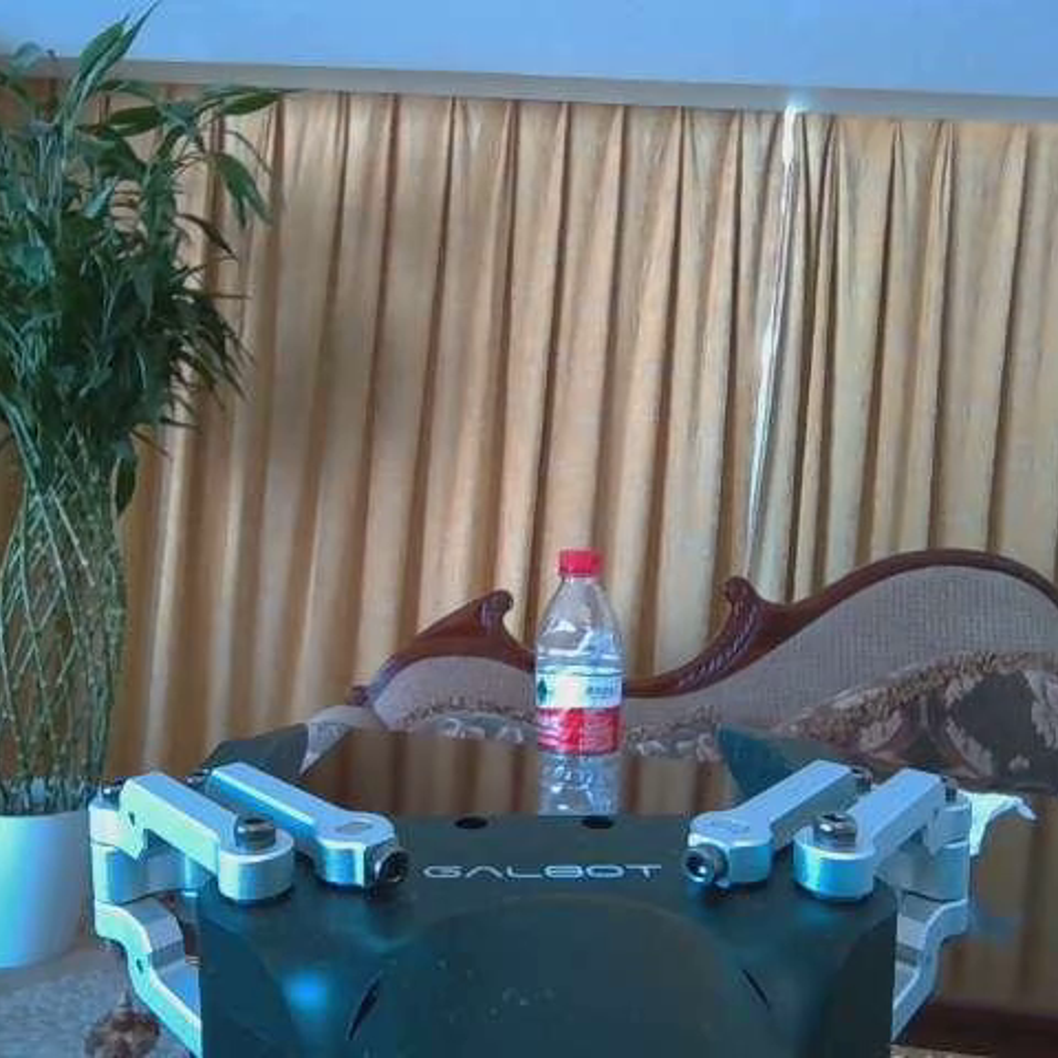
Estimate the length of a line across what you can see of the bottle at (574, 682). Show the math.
True size ≈ 6.3 cm
Edges: (536, 682), (622, 682)
Size in the image = 622 - 536 = 86 px
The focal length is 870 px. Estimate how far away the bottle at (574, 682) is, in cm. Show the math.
Depth = focal length * true size / size in the image = 870 * 6.3 / 86 = 63.7 cm
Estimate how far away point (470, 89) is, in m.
2.593
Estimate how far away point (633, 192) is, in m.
2.607
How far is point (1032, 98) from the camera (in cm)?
240.8
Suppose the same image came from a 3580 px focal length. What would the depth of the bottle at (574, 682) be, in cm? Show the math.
Depth = focal length * true size / size in the image = 3580 * 6.3 / 86 = 262.3 cm
